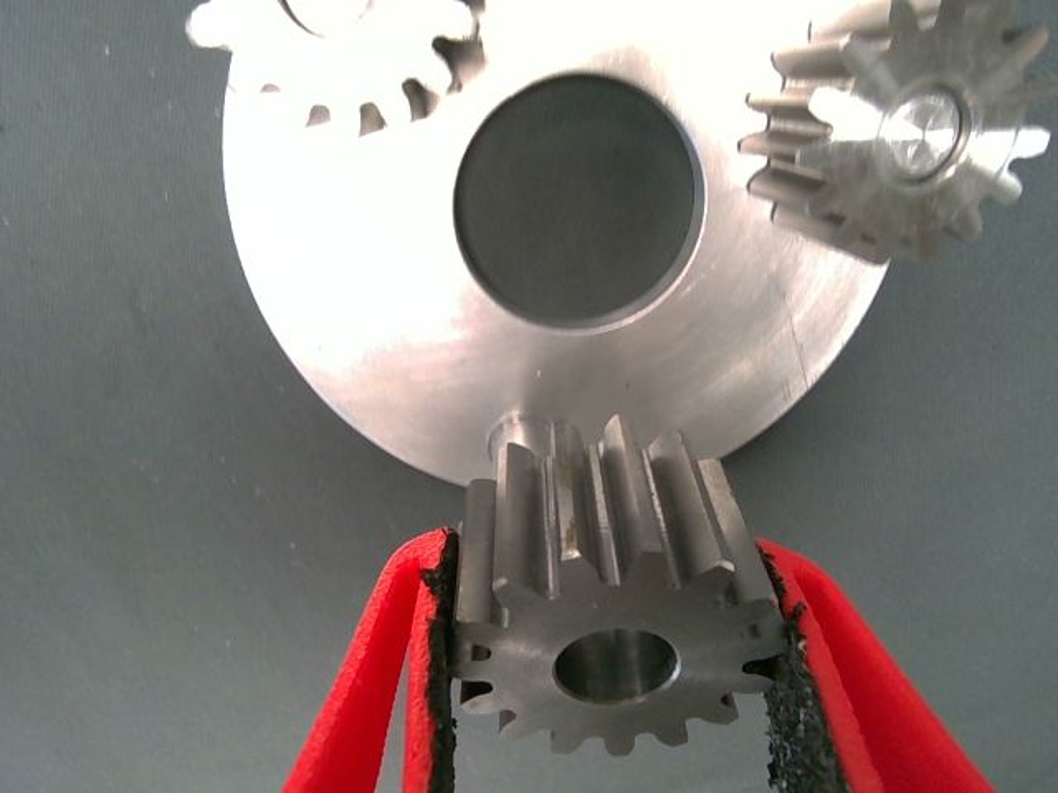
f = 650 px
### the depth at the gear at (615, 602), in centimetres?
Approx. 7.5 cm

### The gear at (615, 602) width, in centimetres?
Approx. 3.7 cm

